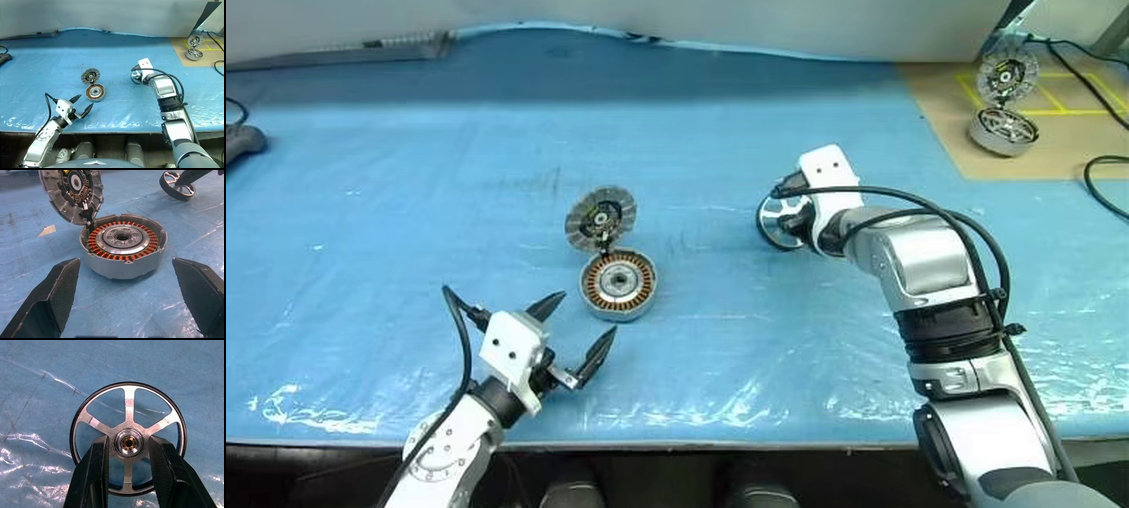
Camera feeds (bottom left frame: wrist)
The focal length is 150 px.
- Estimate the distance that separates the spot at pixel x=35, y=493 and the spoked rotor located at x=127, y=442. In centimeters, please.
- ~8.2 centimetres
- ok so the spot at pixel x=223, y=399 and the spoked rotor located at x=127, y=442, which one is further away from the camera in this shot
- The spot at pixel x=223, y=399 is farther.
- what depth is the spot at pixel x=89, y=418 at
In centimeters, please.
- It's roughly 10.1 centimetres from the lens.
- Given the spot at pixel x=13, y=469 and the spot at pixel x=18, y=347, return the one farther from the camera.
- The spot at pixel x=18, y=347 sits farther back.
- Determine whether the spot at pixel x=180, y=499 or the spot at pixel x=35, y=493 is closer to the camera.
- The spot at pixel x=180, y=499, it seems.
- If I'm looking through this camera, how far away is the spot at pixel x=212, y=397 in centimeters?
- 15.2 centimetres, roughly.
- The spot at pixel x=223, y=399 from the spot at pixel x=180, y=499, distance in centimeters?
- It's about 13.8 centimetres.
